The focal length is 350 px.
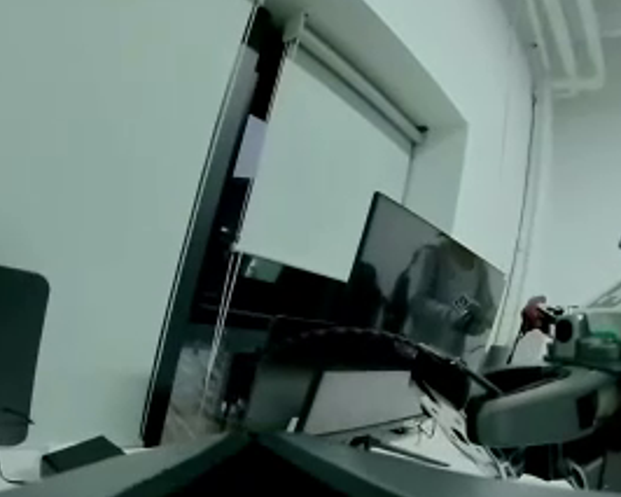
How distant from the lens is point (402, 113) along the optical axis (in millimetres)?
1300

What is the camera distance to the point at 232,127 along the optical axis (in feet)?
2.75

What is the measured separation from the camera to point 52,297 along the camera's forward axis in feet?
1.70

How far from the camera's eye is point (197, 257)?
79.3cm

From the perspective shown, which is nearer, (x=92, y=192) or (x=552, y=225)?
(x=92, y=192)

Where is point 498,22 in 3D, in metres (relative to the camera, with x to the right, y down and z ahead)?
(1.034, -1.198, 1.642)

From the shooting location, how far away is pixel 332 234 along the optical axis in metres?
1.10

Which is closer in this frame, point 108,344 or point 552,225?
point 108,344

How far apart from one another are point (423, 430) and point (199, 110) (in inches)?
39.58

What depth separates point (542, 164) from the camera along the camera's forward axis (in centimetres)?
210.7

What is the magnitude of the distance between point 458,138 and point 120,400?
1389 millimetres

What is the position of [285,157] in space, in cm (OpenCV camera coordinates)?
(-6.2, -24.5, 92.9)

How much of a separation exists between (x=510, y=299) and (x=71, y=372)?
2.24m

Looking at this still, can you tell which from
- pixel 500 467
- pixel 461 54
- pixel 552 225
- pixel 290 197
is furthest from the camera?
pixel 552 225

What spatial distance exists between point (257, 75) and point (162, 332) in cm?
69.7

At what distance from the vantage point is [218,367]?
35.05 inches

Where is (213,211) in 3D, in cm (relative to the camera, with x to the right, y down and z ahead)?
(-22.6, -9.0, 80.2)

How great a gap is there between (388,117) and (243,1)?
67.7cm

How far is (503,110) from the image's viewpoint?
167.7cm

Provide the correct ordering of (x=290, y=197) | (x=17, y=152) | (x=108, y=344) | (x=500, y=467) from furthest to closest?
1. (x=290, y=197)
2. (x=108, y=344)
3. (x=17, y=152)
4. (x=500, y=467)

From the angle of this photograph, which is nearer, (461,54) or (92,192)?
(92,192)

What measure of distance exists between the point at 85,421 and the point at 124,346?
0.18 metres

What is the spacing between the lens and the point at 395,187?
4.377ft
